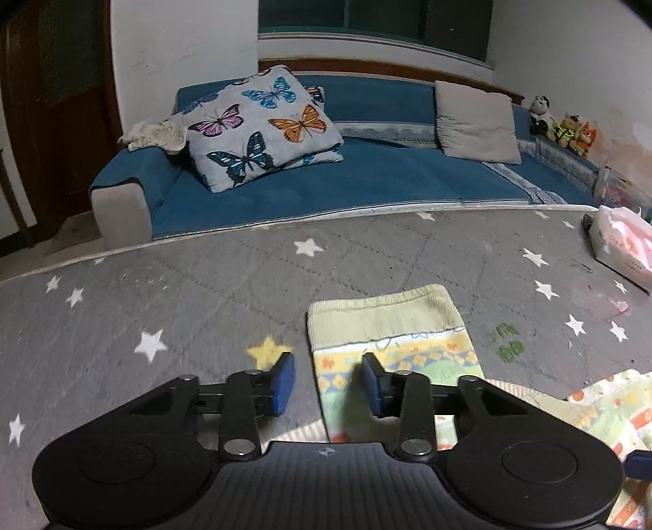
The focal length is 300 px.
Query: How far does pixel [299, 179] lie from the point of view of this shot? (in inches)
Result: approx. 42.1 inches
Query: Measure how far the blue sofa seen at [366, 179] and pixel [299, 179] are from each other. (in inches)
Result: approx. 10.0 inches
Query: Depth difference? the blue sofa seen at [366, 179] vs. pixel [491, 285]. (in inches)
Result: approx. 34.2 inches
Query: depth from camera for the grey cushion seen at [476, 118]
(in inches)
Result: approx. 54.7 inches
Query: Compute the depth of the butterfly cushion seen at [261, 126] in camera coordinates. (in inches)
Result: approx. 40.8 inches
